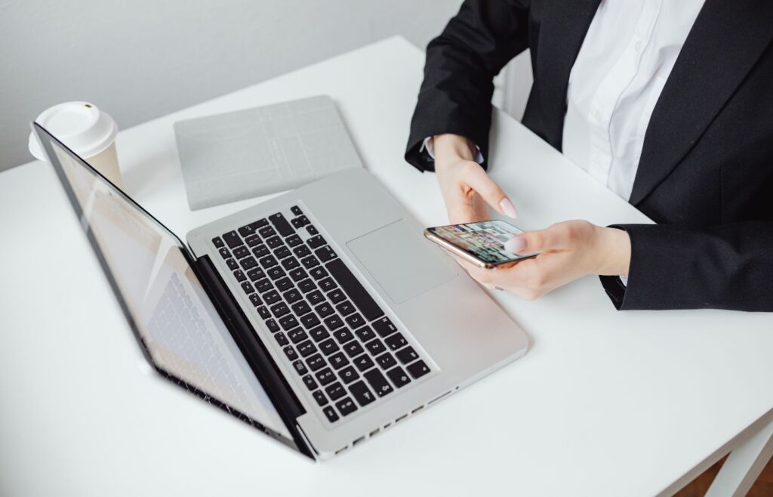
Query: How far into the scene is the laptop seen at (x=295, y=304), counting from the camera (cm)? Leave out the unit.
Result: 92.5
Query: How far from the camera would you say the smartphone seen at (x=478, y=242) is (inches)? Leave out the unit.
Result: 34.7
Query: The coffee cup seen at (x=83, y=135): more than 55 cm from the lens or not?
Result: yes
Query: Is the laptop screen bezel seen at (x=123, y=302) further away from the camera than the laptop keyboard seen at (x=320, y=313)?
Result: no
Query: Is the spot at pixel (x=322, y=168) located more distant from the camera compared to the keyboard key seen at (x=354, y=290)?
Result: yes
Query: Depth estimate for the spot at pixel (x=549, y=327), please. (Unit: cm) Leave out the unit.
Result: 92.3
